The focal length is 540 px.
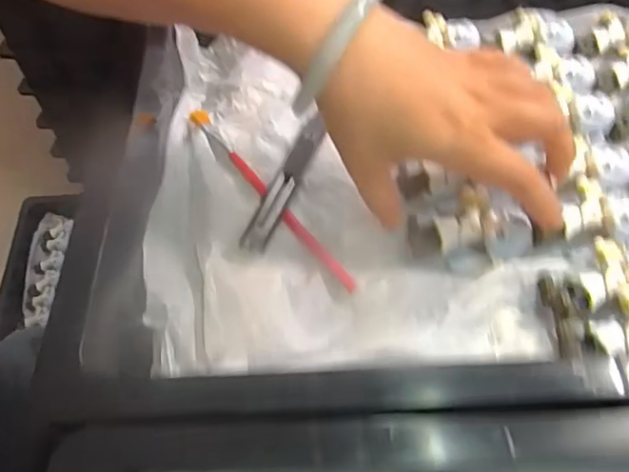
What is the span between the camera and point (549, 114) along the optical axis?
9.74 inches

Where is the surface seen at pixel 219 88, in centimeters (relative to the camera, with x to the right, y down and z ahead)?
(-6.7, -10.3, 38.0)

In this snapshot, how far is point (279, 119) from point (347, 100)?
122 millimetres

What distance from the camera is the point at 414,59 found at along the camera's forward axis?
0.780 ft

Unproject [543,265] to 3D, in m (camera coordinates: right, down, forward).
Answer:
(0.120, 0.015, 0.284)

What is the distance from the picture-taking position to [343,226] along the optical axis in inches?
12.25

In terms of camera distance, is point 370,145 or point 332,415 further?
point 370,145

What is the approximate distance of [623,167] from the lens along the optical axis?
302 millimetres

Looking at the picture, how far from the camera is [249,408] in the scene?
0.193m

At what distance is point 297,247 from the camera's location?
297mm

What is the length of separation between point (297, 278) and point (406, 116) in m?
0.102

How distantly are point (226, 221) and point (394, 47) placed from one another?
127mm

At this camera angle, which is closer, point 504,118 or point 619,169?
point 504,118

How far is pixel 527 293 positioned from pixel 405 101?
12.4 centimetres

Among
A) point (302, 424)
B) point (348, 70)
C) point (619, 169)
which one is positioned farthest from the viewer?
point (619, 169)

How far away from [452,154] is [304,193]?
0.104m

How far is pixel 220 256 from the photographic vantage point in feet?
0.941

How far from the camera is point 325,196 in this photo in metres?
0.321

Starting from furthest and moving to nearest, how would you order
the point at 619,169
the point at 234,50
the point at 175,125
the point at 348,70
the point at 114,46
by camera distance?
the point at 114,46
the point at 234,50
the point at 175,125
the point at 619,169
the point at 348,70

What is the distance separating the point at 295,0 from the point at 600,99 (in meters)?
0.198

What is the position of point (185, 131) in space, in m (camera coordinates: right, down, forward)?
(-0.085, -0.069, 0.358)

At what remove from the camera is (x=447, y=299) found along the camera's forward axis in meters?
0.271

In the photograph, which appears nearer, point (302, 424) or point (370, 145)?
point (302, 424)
